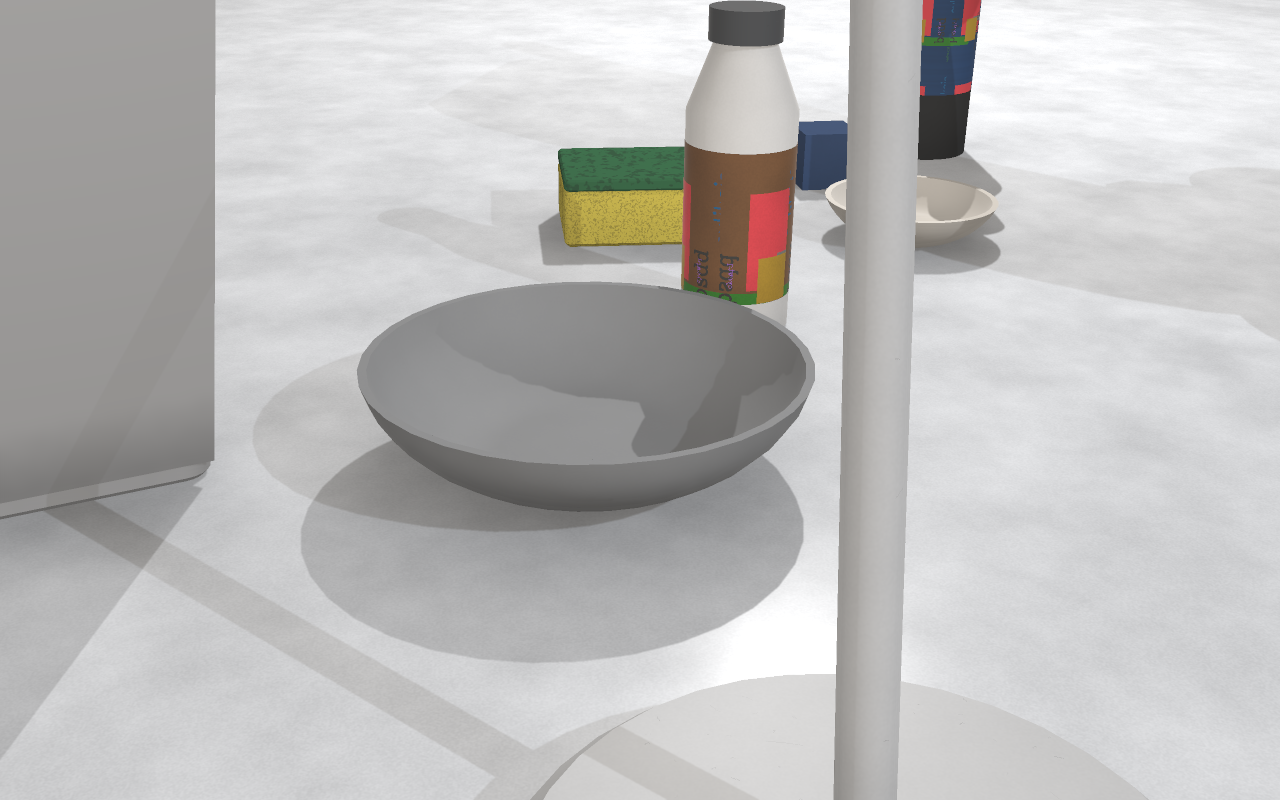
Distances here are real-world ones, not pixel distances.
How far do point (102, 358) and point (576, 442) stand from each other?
157 mm

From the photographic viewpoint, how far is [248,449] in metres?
0.46

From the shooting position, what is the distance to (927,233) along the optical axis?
0.64 metres

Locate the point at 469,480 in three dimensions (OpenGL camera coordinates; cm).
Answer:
(-5.0, -2.4, -39.0)

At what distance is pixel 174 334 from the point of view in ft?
1.23

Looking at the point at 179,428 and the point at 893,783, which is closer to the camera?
the point at 893,783

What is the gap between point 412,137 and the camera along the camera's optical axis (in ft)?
2.82

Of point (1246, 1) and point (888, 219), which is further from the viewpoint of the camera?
point (1246, 1)

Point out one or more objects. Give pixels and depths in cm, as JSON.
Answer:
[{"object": "bowl", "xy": [586, 392], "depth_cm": 49.2}, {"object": "bottle", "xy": [741, 162], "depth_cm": 52.2}]

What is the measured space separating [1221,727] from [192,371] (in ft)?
0.98

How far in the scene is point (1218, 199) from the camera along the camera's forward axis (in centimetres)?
75.1

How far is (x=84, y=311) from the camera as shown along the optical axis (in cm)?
35.2

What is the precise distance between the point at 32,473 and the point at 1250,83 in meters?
0.97

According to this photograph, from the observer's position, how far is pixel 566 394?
491 millimetres

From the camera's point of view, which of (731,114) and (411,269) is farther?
(411,269)

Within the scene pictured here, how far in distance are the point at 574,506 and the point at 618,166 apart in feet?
1.04

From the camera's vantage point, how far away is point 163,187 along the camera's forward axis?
0.33 meters

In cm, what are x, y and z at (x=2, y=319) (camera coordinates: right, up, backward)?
(-16.5, 2.1, -34.2)
